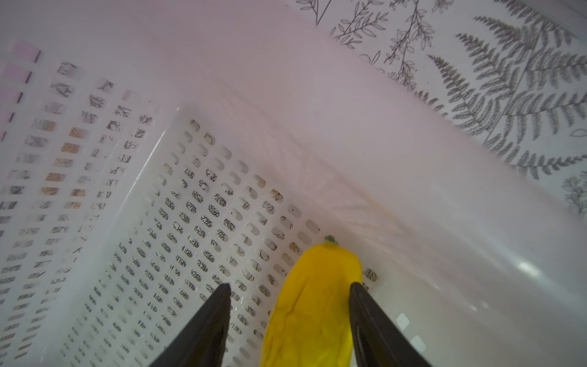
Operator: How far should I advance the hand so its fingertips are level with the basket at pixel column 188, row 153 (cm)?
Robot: Counting only the direction the gripper points, the basket is ahead of the jaw tips by 8.9 centimetres.
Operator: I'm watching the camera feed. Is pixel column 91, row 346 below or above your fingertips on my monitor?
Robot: In the frame, pixel column 91, row 346 is below the fingertips.
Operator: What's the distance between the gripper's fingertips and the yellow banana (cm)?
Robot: The separation between the fingertips and the yellow banana measures 2.1 centimetres.
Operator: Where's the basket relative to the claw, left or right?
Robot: For alignment with the basket, the direction of travel is left.
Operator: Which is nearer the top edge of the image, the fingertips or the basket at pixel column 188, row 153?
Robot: The basket at pixel column 188, row 153 is closer to the top edge than the fingertips.
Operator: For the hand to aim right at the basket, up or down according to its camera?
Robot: From the wrist cam's viewpoint, getting the tool on the basket means going up.
